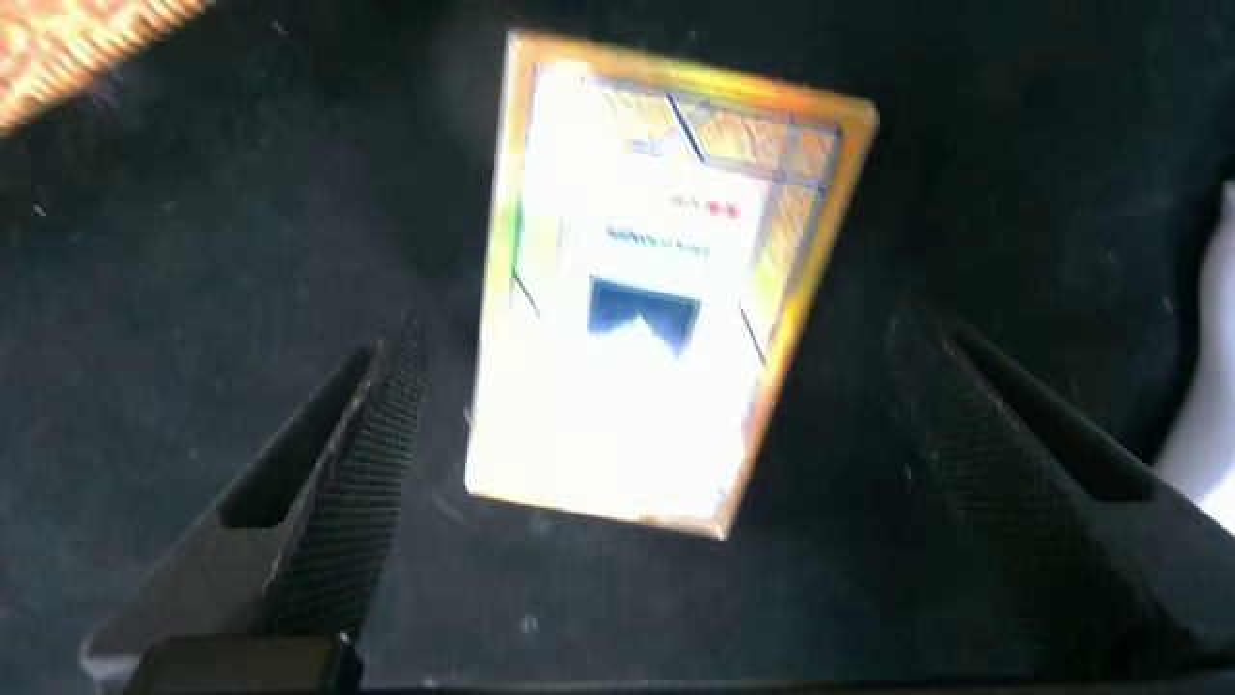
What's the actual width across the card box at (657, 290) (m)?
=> 0.060m.
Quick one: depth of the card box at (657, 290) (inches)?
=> 4.6in.
